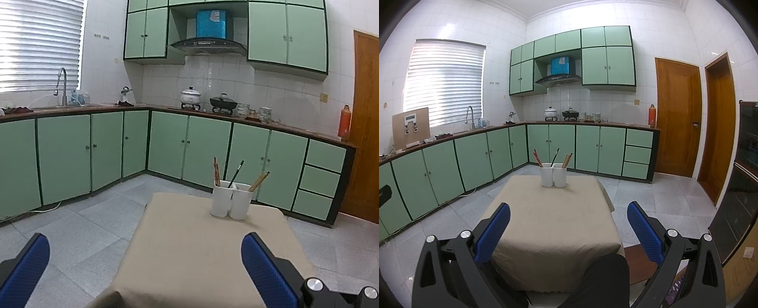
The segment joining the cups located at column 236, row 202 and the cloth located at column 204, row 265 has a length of 0.33 metres.
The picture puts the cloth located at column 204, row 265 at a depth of 0.59 metres.
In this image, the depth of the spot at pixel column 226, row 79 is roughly 2.70 metres.
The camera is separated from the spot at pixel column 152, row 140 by 2.64 metres.
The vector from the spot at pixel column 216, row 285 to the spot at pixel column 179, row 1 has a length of 2.71 metres.
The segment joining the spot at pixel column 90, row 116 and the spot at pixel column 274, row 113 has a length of 1.92 metres.
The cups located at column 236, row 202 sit 0.86 metres from the camera.
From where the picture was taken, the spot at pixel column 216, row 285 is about 0.52 metres away.
